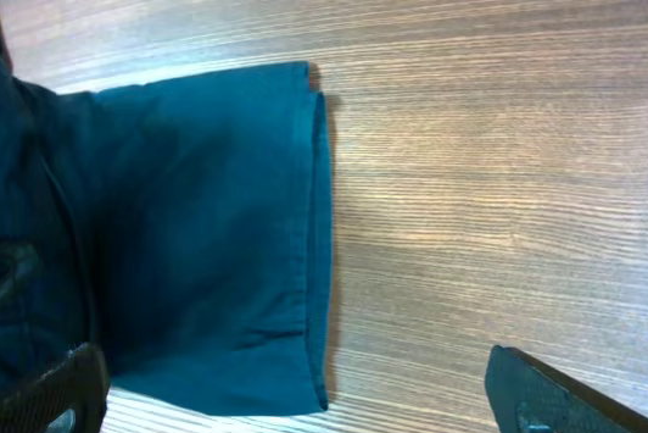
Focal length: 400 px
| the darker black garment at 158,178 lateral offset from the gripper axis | left by 13.0 centimeters |
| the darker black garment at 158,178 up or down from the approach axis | down |
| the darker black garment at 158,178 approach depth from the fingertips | 25.5 centimeters |
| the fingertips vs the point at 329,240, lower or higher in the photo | lower |
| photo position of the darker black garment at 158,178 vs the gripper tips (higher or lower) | higher |
